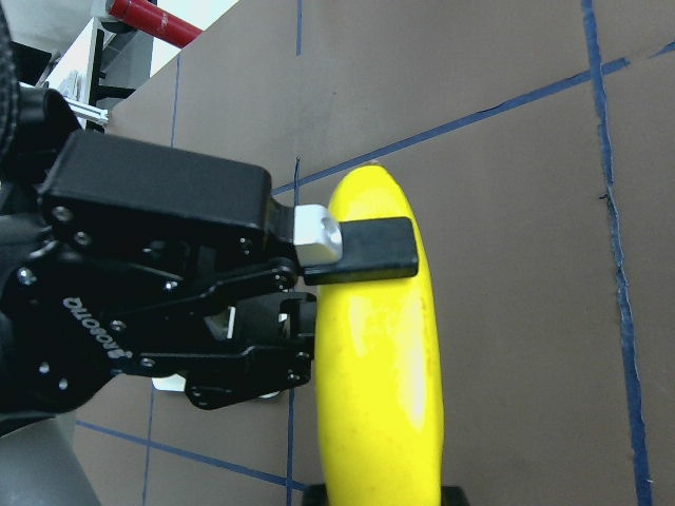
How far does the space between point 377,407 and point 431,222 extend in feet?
1.306

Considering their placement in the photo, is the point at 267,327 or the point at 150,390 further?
the point at 150,390

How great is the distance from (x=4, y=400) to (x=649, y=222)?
0.420m

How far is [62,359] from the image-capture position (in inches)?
7.24

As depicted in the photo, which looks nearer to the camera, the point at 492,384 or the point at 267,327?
the point at 267,327

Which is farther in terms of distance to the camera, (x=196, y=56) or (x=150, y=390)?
(x=196, y=56)

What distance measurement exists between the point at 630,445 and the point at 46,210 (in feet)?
1.332

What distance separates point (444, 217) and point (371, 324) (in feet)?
1.235

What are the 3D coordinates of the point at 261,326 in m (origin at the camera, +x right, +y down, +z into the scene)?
(-0.034, 0.033, 0.215)

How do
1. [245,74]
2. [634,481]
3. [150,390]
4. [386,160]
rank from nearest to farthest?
1. [634,481]
2. [386,160]
3. [245,74]
4. [150,390]

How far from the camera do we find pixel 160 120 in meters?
1.070

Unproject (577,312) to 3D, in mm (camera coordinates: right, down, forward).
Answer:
(197, 51, 403)

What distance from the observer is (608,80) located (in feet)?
1.357

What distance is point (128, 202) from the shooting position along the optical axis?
0.136m

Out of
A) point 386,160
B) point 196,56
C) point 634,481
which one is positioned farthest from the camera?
point 196,56

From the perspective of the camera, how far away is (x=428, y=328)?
15.0cm

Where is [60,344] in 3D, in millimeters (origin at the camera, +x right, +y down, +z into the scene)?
(-103, 34, 180)

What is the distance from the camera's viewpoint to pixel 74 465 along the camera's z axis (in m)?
0.245

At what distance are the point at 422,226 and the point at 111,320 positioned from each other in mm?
398

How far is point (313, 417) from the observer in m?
0.603

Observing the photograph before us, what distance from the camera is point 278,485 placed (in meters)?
0.626

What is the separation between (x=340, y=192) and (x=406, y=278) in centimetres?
4.3

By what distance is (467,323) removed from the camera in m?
0.472
